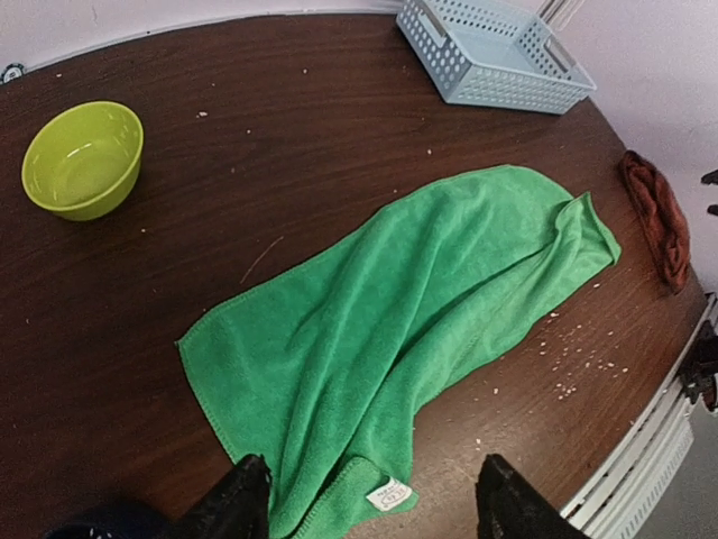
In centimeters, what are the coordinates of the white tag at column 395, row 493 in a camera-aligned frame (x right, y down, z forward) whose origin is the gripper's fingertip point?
(1.8, 10.0, 14.9)
